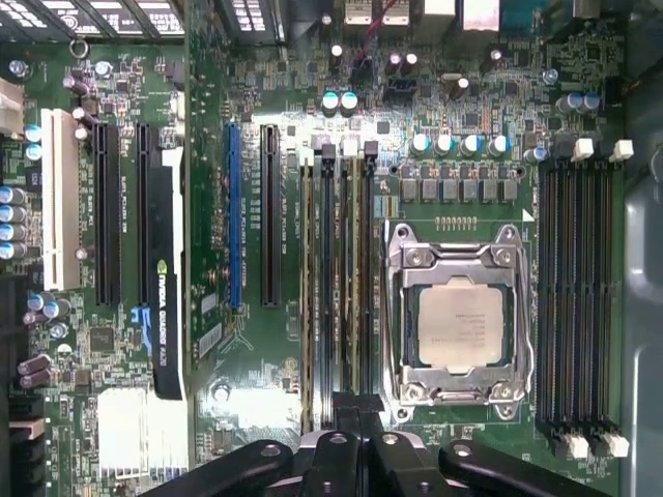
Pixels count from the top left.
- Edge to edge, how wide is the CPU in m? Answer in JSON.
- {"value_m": 0.044}
